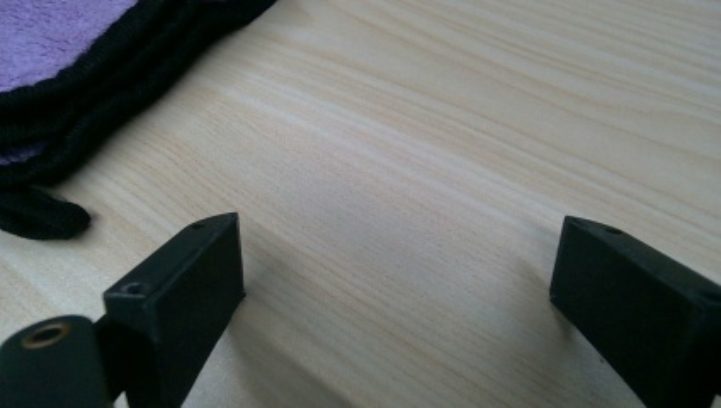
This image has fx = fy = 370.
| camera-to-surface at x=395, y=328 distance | 0.096 meters. |
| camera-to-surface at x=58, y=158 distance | 0.115 meters. |
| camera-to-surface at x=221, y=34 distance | 0.151 meters. |
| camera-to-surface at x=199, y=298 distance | 0.067 meters. |
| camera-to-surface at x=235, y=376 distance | 0.090 meters. |
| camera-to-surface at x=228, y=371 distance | 0.091 meters. |
